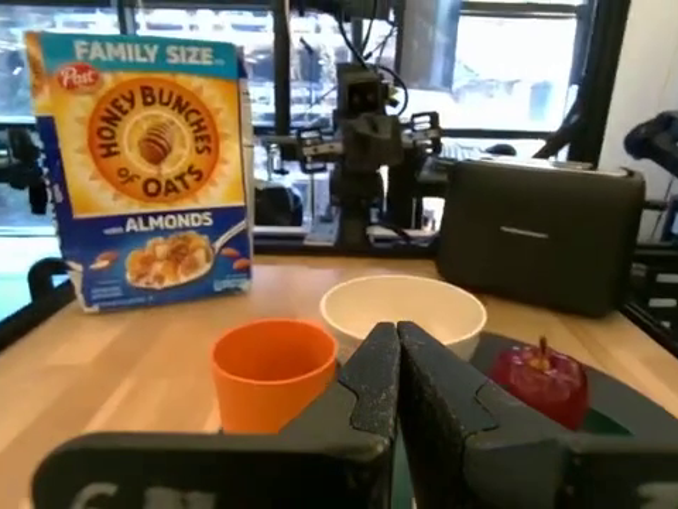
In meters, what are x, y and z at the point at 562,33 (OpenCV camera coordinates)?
(1.629, -1.607, 3.270)

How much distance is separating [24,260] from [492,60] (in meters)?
3.634

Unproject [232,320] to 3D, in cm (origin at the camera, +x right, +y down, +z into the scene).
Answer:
(-12.8, 7.9, 55.3)

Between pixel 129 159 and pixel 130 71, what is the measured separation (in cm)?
9.7

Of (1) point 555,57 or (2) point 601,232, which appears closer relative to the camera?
(2) point 601,232

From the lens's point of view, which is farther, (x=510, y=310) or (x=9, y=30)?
(x=9, y=30)

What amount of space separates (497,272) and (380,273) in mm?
182

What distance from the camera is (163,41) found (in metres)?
0.512

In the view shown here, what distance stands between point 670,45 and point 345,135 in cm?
361.5

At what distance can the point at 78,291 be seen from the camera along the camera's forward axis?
21.59 inches

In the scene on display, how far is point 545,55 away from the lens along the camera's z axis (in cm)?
332.2

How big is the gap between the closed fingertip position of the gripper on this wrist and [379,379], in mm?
35

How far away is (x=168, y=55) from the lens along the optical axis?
520 mm

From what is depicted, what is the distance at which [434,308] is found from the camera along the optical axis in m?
0.471

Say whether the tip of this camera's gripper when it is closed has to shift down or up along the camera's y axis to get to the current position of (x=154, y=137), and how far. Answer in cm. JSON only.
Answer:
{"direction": "up", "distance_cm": 15.8}

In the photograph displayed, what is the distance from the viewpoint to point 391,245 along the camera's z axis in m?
0.783

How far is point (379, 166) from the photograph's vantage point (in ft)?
1.800

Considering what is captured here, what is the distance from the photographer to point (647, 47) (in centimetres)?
305.9

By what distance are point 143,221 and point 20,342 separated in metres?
0.184

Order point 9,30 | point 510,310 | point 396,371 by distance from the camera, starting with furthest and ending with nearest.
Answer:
point 9,30 → point 510,310 → point 396,371

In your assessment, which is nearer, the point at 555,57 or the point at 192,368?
the point at 192,368

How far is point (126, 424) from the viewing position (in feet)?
1.231

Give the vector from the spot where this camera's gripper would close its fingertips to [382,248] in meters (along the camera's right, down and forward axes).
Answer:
(0.061, -0.031, 0.667)

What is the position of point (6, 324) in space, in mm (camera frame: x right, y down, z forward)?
(-358, 75, 496)

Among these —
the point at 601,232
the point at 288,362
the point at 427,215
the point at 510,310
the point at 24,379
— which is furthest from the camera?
the point at 427,215

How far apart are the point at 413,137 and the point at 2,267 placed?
339.5 centimetres

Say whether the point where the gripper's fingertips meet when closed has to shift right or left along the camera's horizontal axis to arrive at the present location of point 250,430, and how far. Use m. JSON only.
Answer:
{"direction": "left", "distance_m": 0.065}
